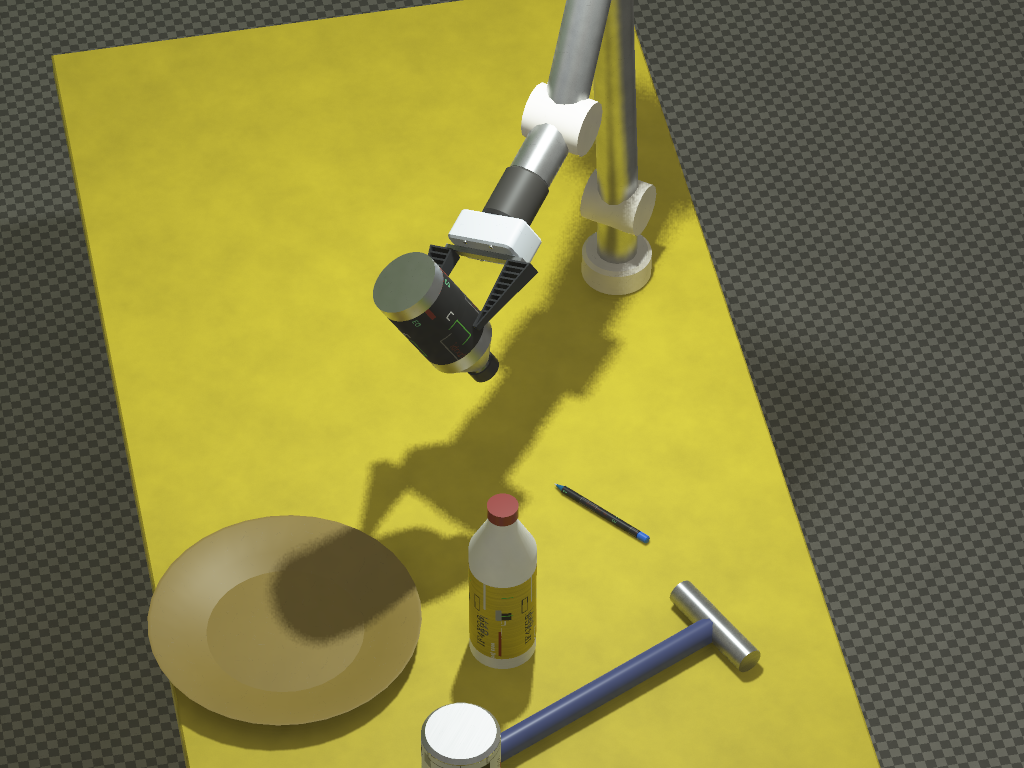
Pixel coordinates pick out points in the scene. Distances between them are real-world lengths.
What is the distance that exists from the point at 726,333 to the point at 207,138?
62.8 centimetres

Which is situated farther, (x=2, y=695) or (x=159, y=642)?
(x=2, y=695)

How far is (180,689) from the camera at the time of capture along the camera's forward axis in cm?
409.1

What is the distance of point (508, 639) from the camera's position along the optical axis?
4.107 metres

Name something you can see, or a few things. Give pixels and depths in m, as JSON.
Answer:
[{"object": "plate", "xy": [284, 620], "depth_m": 4.175}, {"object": "pen", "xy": [603, 513], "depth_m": 4.267}]

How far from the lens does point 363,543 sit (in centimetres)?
422.2

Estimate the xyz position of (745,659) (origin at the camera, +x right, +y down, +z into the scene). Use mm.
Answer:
(225, 266, 4121)

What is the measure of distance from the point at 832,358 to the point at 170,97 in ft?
3.936

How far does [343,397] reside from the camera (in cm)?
438.5

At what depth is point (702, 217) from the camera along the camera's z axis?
18.793 feet

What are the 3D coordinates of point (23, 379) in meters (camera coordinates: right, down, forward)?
(-0.632, -0.006, 5.522)

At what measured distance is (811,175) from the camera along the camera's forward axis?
5.784m

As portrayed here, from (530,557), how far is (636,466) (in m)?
0.307

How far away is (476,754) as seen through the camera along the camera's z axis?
3.927 meters

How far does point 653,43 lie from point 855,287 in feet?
1.778

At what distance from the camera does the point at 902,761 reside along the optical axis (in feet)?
16.717

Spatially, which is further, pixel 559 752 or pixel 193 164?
pixel 193 164

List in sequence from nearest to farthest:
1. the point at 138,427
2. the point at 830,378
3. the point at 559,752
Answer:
1. the point at 559,752
2. the point at 138,427
3. the point at 830,378
